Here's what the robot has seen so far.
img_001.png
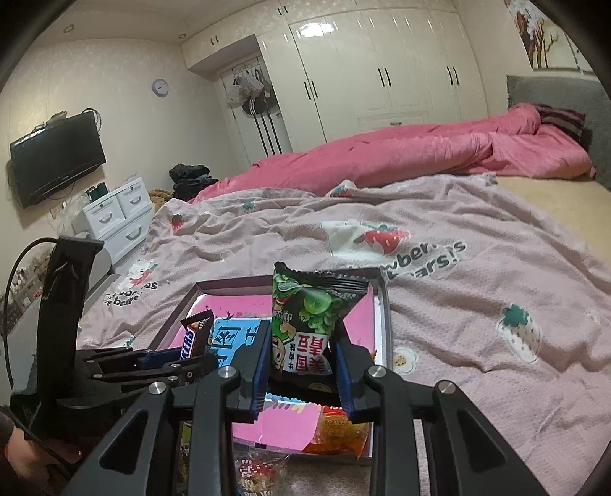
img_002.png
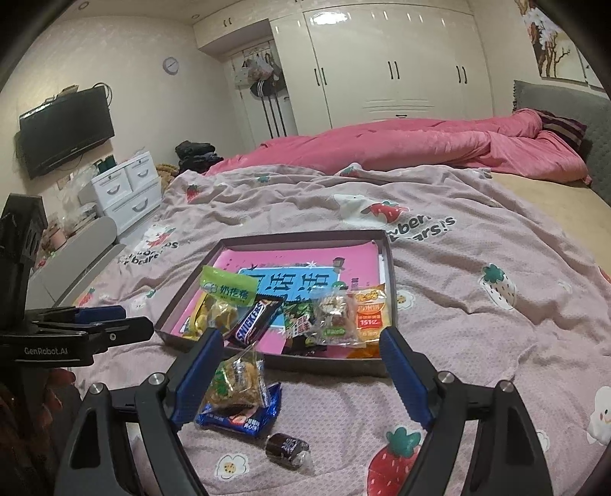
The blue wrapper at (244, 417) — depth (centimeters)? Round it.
about 18 cm
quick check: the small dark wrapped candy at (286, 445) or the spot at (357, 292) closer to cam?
the small dark wrapped candy at (286, 445)
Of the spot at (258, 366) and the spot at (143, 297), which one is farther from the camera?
the spot at (143, 297)
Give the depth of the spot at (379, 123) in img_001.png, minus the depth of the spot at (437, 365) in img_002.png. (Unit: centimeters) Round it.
187 cm
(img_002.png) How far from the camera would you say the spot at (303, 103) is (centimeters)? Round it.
about 216 cm
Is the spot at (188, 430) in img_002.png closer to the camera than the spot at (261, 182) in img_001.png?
yes
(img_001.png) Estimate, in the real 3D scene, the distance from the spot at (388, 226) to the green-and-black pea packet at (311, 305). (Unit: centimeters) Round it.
about 34 cm
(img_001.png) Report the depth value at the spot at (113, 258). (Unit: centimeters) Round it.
about 110 cm
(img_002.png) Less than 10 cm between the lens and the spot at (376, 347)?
no
